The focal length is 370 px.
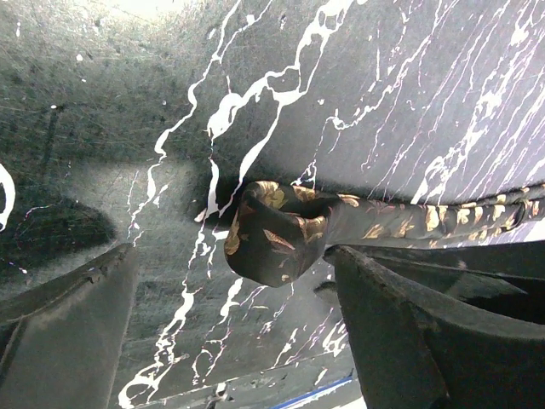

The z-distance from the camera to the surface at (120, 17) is 11 cm.
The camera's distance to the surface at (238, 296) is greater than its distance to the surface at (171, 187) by 7 cm.
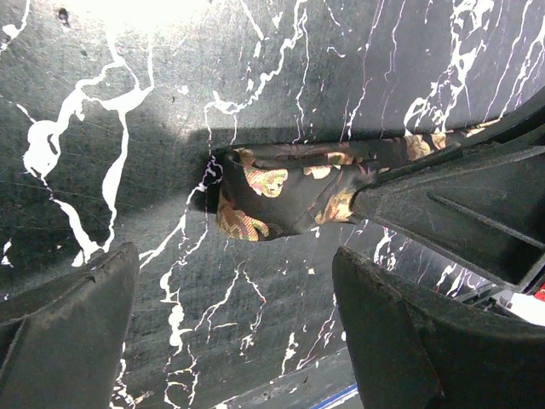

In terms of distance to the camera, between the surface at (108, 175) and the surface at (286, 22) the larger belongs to the surface at (286, 22).
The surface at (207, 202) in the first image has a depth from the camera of 17 cm.
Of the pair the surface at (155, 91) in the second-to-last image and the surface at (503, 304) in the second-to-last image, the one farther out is the surface at (503, 304) in the second-to-last image.
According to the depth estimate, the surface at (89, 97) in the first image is 12 cm from the camera.
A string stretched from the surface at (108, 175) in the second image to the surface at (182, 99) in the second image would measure 4 cm.
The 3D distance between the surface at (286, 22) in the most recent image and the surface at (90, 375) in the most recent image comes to 15 cm.
